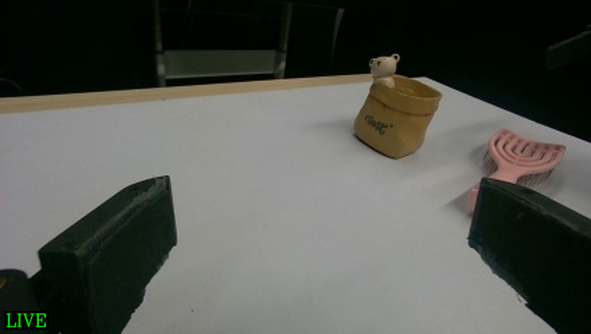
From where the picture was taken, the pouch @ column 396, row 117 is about 33 cm away.
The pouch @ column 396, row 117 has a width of 8 cm.
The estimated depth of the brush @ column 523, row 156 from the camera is 35 cm.
